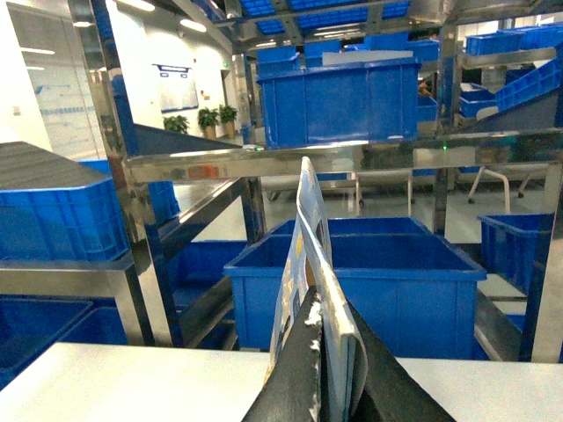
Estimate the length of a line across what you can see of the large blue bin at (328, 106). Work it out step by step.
Physical size ~ 32.5 cm
Edge pixels: (263, 112), (417, 98)
Apparent size = sqrt((417 - 263)**2 + (112 - 98)**2) = 155 px
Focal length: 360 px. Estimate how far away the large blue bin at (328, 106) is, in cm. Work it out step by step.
Distance from the camera = focal length * physical size / apparent size = 360 * 32.5 / 155 = 75.5 cm
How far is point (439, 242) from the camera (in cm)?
87.3
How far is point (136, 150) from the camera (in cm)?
58.7
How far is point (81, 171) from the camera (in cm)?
92.9
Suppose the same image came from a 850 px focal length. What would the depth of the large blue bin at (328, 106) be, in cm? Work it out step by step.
Distance from the camera = focal length * physical size / apparent size = 850 * 32.5 / 155 = 178.2 cm
